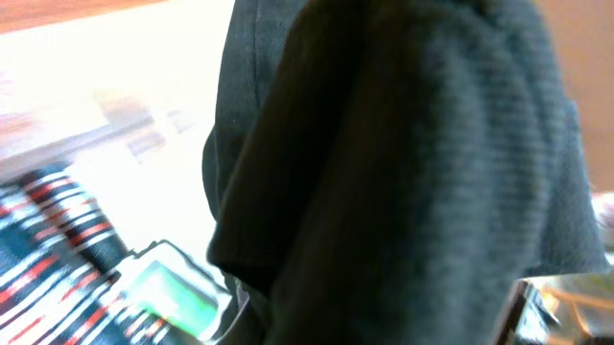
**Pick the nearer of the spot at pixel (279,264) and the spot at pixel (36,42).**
the spot at pixel (279,264)

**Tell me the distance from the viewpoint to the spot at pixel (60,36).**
roughly 25.8 centimetres

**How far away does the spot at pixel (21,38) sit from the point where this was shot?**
roughly 24.4 centimetres

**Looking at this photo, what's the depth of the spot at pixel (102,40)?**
roughly 27.4 centimetres

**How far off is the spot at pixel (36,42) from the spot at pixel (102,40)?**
roughly 4.5 centimetres

